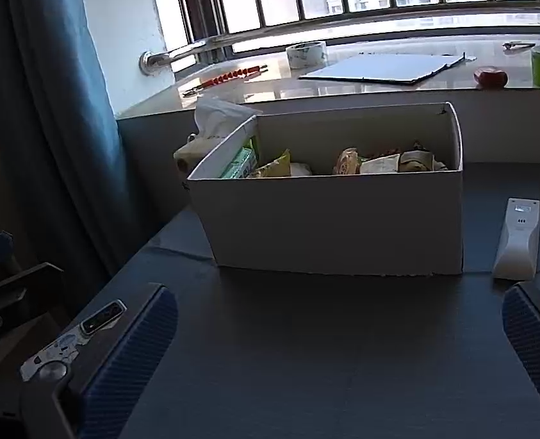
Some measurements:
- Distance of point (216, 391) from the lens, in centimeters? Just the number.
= 32.8
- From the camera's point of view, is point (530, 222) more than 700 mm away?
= nope
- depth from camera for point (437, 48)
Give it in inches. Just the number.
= 30.6
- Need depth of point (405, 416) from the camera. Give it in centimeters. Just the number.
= 26.1
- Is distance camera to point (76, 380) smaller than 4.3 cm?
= nope
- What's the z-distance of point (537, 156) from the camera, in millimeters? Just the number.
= 497
